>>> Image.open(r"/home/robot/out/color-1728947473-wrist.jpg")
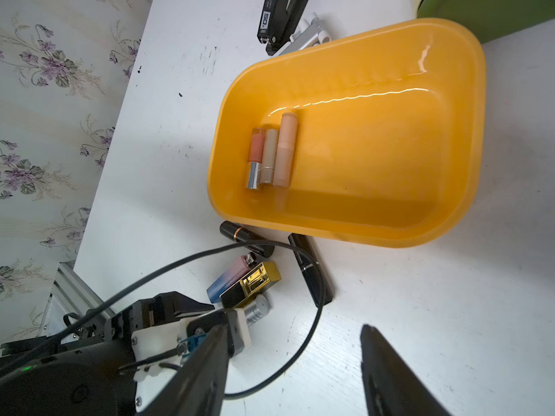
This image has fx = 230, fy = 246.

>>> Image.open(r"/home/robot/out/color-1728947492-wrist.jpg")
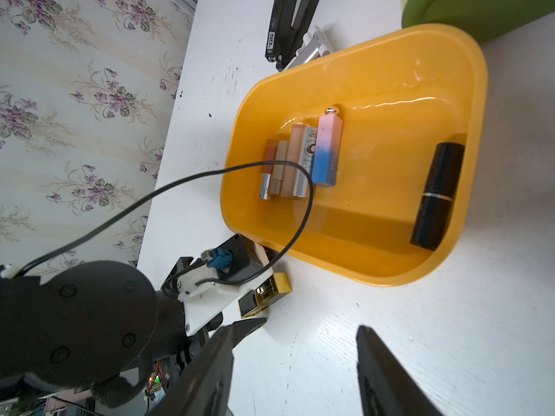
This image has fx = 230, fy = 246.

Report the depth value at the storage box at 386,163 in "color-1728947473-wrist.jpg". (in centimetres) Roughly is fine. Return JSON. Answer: {"result_cm": 23}
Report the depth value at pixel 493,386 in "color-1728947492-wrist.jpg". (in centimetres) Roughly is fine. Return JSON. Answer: {"result_cm": 15}
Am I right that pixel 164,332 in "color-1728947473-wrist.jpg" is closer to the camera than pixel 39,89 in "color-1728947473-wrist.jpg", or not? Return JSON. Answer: {"result": true}
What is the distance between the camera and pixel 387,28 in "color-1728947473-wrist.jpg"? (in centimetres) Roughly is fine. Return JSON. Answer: {"result_cm": 18}
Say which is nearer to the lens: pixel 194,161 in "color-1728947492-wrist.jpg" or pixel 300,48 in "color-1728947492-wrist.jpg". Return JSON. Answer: {"result": "pixel 300,48 in \"color-1728947492-wrist.jpg\""}
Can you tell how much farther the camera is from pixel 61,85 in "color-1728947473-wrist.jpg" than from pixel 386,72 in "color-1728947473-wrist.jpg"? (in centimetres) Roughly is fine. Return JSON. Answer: {"result_cm": 32}
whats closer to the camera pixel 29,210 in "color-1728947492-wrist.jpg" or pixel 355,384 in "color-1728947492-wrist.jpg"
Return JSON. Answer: {"result": "pixel 355,384 in \"color-1728947492-wrist.jpg\""}
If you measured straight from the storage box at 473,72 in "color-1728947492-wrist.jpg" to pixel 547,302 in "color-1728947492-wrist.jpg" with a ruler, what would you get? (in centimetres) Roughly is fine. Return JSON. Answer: {"result_cm": 14}
